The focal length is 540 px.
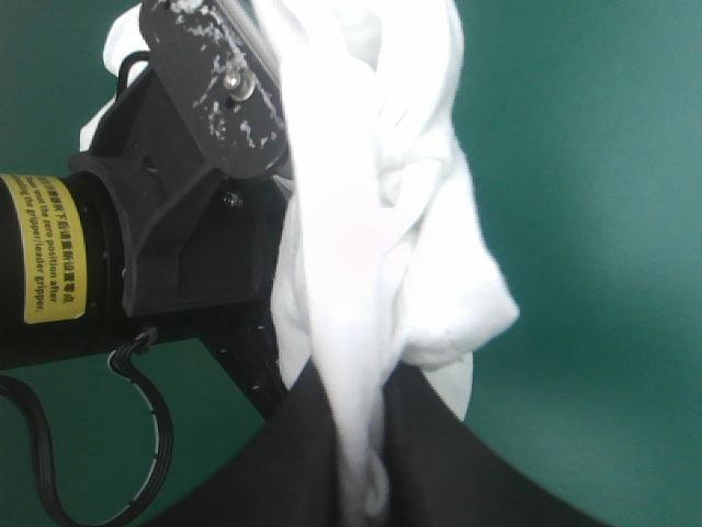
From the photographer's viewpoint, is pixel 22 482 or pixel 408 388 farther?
pixel 22 482

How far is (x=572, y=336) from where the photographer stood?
23.1 centimetres

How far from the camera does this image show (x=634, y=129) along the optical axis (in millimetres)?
226

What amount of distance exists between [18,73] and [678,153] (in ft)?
1.541

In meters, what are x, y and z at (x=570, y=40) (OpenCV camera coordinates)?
(0.097, -0.087, 0.241)

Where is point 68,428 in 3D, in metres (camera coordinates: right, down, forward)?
(-0.193, 0.131, 0.377)

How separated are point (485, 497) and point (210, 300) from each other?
13.8cm

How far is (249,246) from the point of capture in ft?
0.643

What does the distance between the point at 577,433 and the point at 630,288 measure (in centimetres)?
6.4

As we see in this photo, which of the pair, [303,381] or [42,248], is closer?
[303,381]

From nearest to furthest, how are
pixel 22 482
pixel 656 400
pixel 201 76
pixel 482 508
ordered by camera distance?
pixel 482 508, pixel 201 76, pixel 656 400, pixel 22 482

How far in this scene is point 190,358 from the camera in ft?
1.085

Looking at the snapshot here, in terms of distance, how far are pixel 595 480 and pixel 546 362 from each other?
49 mm

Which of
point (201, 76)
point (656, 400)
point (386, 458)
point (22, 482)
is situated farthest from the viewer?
point (22, 482)

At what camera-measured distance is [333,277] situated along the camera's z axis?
9.7 cm

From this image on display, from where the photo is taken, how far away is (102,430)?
361mm

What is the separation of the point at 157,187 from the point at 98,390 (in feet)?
0.809

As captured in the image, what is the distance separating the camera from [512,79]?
251 mm

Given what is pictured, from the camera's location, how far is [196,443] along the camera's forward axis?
32.2 cm

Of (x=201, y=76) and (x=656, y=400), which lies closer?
(x=201, y=76)

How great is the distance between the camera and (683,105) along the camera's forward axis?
8.60 inches

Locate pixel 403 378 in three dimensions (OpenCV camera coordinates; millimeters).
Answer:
(10, 25, 99)

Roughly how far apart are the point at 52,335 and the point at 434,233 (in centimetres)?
12.9
